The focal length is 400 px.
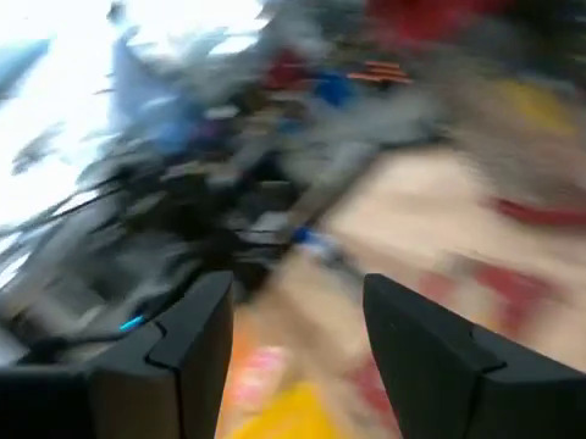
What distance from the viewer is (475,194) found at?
46.8 cm

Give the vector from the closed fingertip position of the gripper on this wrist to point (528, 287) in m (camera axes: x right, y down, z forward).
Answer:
(0.172, 0.032, 0.197)

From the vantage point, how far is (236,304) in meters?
0.751

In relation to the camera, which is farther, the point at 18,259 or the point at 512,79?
the point at 18,259

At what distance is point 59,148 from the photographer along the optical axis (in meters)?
2.952

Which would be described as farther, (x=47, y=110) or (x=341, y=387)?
(x=47, y=110)

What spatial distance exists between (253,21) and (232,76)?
44.2 cm

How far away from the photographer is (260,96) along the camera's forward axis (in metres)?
3.156

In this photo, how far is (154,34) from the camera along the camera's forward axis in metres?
2.912

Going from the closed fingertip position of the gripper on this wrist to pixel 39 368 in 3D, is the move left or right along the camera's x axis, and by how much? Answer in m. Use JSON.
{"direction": "left", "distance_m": 0.025}

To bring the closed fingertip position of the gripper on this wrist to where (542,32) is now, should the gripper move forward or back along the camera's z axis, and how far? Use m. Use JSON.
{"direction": "forward", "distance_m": 0.151}

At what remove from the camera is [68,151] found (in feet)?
9.725

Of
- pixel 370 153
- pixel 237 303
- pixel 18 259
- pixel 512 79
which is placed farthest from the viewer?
pixel 18 259

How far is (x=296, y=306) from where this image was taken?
57.7 cm

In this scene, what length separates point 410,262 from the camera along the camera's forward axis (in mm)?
459

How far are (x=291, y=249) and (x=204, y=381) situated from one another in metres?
0.696

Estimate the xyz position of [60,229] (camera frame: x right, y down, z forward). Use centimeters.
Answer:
(-189.7, 8.5, 307.4)

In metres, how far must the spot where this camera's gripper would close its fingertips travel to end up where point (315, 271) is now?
0.515

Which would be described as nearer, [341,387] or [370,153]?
[341,387]

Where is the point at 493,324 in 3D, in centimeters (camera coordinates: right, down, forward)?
(14.7, 7.8, 30.1)

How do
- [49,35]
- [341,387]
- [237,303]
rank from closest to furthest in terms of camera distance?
1. [341,387]
2. [237,303]
3. [49,35]

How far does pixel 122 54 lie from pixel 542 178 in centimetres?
321.5

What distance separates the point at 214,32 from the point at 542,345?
3.209 metres

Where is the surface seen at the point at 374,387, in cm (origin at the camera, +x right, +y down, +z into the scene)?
(6.7, 14.0, 33.4)

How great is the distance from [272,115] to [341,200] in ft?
8.457

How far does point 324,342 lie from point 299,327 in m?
0.070

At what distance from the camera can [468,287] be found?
0.344 metres
